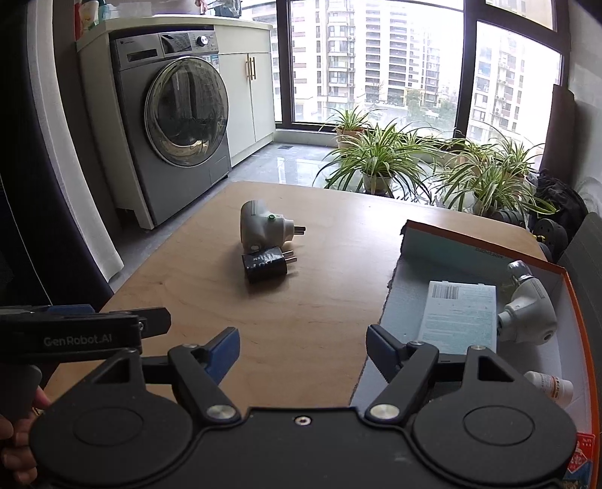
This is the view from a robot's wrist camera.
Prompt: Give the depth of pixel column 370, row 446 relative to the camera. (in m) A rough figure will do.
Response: 0.05 m

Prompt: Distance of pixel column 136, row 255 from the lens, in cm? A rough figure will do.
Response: 94 cm

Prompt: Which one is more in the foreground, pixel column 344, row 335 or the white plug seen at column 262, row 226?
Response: Pixel column 344, row 335

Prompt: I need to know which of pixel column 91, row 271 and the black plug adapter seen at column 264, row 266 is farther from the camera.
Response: Pixel column 91, row 271

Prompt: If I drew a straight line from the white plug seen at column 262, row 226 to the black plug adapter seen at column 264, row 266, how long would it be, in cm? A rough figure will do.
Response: 5 cm

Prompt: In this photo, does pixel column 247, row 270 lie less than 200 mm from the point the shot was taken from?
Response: No

